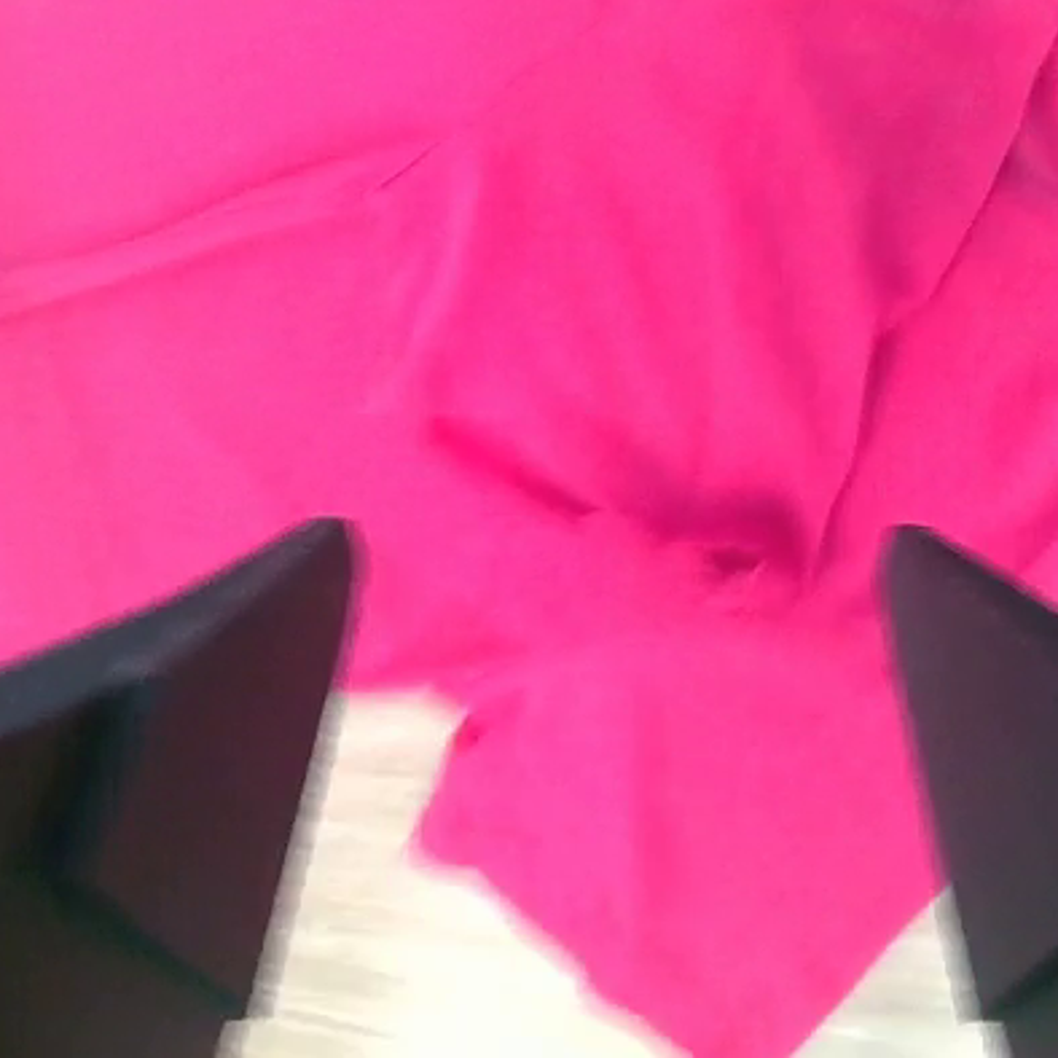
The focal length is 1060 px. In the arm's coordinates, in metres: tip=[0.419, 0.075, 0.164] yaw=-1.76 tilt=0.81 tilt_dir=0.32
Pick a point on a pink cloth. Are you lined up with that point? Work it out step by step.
Pink cloth: at (637, 186)
Going straight down, the gripper lands at: (865, 393)
Error right in the picture ≈ -0.066 m
Error up in the picture ≈ 0.052 m
Picture right, in the arm's axes = (cos(yaw), sin(yaw)) = (cos(-1.76), sin(-1.76)) = (-0.188, -0.982)
Picture up, in the arm's axes = (-sin(yaw), cos(yaw)) = (0.982, -0.188)
Move = error right · picture right + error up · picture up = -0.066 · (-0.188, -0.982) + 0.052 · (0.982, -0.188) = (0.063, 0.055) m
New position = tip + move = (0.419, 0.075) + (0.063, 0.055) = (0.482, 0.130) m
Distance to move = √(0.063² + 0.055²) = 0.084 m
Lined up (within 0.02 m)? 0.084 ≥ 0.02, so no
